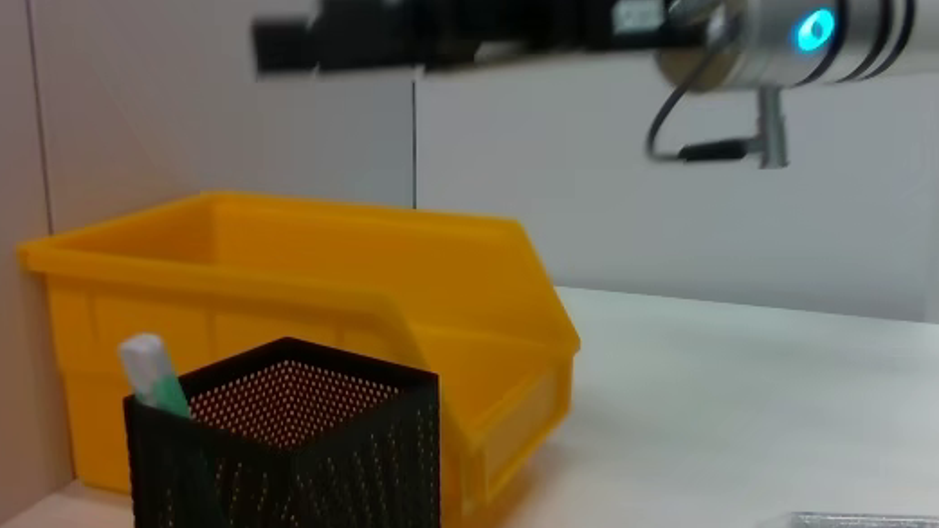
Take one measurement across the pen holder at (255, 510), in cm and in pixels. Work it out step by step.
Real span ≈ 9.8 cm
Opposite edges: (134, 510), (440, 510)
Span in the image = 440 − 134 = 306 px
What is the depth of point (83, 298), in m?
0.484
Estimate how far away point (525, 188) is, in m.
0.871
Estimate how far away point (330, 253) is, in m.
0.582
